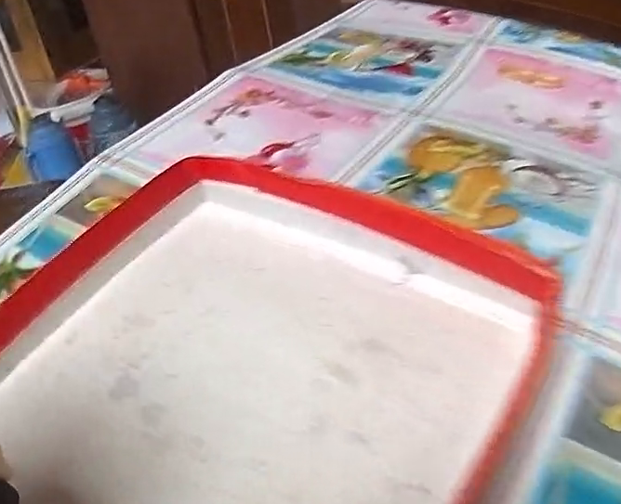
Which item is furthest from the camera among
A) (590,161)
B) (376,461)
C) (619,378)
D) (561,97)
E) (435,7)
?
(435,7)

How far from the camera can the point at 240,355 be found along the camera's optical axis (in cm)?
22.2

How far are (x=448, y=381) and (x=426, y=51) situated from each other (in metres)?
0.343

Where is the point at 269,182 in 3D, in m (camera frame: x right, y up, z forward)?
(-0.019, 0.034, 0.278)

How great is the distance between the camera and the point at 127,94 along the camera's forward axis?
1.627 metres

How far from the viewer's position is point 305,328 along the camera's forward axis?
0.756ft

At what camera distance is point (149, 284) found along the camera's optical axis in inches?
10.34

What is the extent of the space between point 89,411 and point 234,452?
0.064 metres

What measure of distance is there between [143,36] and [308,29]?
438 mm

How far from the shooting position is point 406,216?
0.792 feet

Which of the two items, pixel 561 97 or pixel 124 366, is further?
pixel 561 97

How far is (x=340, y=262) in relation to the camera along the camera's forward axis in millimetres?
261

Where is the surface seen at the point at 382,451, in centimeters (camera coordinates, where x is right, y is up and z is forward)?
(2.5, -6.6, 18.3)

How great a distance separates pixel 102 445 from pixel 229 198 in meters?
0.147

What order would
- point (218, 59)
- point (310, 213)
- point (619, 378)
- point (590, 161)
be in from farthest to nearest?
point (218, 59) → point (590, 161) → point (310, 213) → point (619, 378)

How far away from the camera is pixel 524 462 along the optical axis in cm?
17.8

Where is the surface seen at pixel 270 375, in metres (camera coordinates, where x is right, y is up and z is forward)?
(-0.015, -0.047, 0.213)

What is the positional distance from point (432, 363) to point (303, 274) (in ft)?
0.243

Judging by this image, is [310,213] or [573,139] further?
[573,139]

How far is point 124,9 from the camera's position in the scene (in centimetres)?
141.0

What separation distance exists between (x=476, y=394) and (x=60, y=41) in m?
2.089

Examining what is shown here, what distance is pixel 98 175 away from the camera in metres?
0.334
